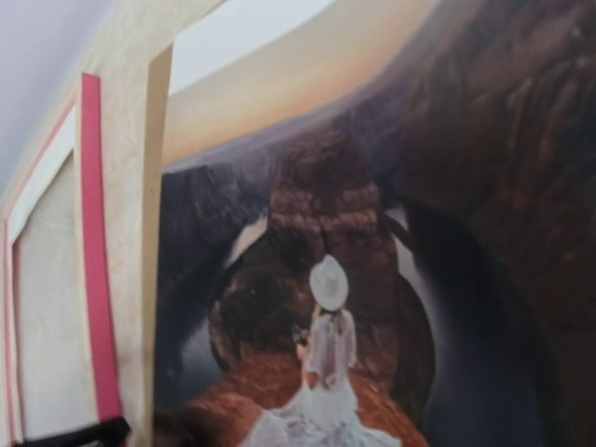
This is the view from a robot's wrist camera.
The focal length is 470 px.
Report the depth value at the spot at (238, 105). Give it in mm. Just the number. 261
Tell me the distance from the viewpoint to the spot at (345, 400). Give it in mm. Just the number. 186
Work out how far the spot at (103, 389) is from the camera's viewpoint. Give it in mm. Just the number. 330
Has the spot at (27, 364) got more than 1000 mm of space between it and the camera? no
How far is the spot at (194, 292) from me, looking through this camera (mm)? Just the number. 273
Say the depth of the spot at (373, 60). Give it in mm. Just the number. 198
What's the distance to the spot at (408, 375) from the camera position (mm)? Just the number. 167
